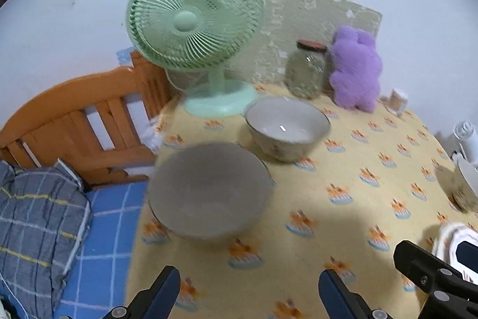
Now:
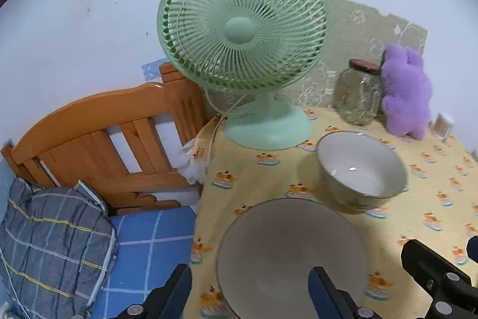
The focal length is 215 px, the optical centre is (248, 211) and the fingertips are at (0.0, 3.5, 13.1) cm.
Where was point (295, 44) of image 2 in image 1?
[231, 29]
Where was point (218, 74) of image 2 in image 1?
[171, 56]
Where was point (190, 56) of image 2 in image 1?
[150, 43]
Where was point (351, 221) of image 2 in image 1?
[278, 169]
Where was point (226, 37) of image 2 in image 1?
[175, 27]
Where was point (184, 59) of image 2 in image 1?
[146, 46]
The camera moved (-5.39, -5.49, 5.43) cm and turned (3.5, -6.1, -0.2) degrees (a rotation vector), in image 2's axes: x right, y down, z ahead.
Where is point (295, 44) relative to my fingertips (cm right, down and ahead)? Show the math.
Same point in image 1: (231, 29)
Lens distortion: too large to triangulate
Depth ≈ 18.6 cm
Right of the camera ≈ 5.3 cm
Down from the camera ≈ -19.0 cm
From the fingertips = (right, down, depth) − fingertips = (5.3, -19.0, 18.6) − (0.0, 3.5, 13.1) = (5.3, -22.5, 5.5) cm
Between the fingers? no
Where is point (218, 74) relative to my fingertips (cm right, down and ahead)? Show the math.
Same point in image 1: (171, 56)
Lens distortion: too large to triangulate
Depth ≈ 22.8 cm
Right of the camera ≈ -3.8 cm
Down from the camera ≈ -17.2 cm
From the fingertips = (right, down, depth) − fingertips = (-3.8, -17.2, 22.8) − (0.0, 3.5, 13.1) = (-3.8, -20.7, 9.7) cm
Between the fingers? no
